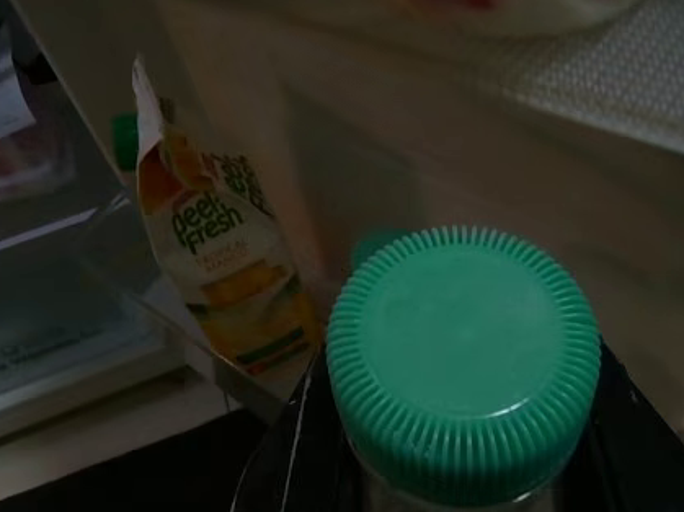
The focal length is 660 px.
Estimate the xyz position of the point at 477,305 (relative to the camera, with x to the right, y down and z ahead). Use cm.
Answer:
(1.5, 0.6, 7.4)

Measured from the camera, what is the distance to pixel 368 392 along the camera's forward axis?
0.068m

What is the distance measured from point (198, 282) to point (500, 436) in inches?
7.84

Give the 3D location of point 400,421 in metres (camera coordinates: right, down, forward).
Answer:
(0.006, 0.016, 0.066)

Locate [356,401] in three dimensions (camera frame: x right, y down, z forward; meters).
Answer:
(0.002, 0.015, 0.068)

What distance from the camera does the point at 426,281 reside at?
7.7 cm

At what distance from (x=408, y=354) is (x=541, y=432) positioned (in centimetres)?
1.5

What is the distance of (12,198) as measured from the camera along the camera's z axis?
0.466 meters

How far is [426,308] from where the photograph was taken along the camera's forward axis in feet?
0.242

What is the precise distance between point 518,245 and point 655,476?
2.9 centimetres

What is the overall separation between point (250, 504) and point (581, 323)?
1.57 inches

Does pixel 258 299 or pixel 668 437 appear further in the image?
pixel 258 299

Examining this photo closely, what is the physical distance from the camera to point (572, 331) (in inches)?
2.80

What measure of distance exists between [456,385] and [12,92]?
44.3 centimetres

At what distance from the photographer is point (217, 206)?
0.240 meters

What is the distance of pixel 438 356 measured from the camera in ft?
0.228

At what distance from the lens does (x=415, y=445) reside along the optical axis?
0.213ft

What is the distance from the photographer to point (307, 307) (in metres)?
0.285
